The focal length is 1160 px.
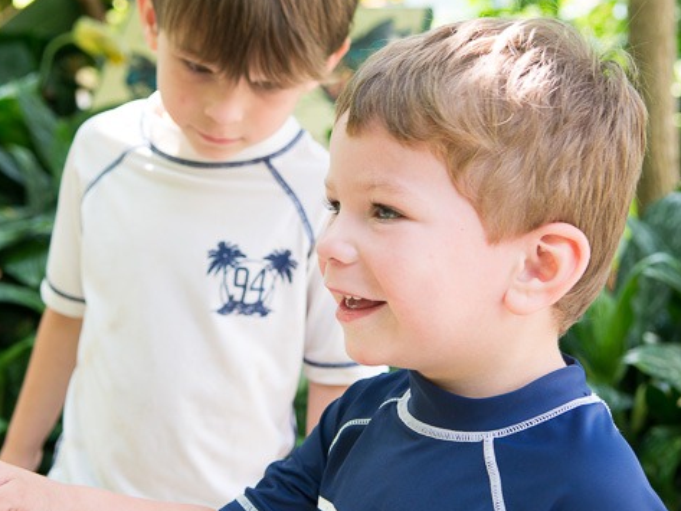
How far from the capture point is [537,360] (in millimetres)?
1405

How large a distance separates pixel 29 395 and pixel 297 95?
2.51 feet

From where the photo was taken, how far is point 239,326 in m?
1.89

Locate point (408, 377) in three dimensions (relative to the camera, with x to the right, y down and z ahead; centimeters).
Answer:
(9, 16, 154)

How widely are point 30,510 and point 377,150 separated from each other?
64 cm

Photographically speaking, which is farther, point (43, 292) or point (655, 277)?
point (655, 277)

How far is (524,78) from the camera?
53.4 inches

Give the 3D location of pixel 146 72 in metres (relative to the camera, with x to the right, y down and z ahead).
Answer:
(-0.60, -0.57, 3.59)

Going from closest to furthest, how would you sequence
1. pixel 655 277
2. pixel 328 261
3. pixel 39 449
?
pixel 328 261, pixel 39 449, pixel 655 277

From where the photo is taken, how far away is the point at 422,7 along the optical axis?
11.3ft

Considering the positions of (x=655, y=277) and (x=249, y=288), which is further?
(x=655, y=277)

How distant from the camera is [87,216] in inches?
78.2

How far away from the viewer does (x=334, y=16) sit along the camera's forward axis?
188 cm

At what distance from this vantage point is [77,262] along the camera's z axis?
6.72ft

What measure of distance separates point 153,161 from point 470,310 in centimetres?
81

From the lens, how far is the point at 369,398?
1565 mm

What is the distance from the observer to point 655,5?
11.8ft

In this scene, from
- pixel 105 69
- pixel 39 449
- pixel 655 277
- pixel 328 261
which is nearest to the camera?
pixel 328 261

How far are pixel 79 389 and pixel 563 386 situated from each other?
99 cm

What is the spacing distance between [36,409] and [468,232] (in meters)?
1.12

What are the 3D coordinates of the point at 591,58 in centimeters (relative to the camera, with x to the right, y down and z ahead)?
(30, -24, 143)

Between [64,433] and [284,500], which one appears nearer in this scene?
[284,500]

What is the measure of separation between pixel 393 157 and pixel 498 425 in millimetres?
329
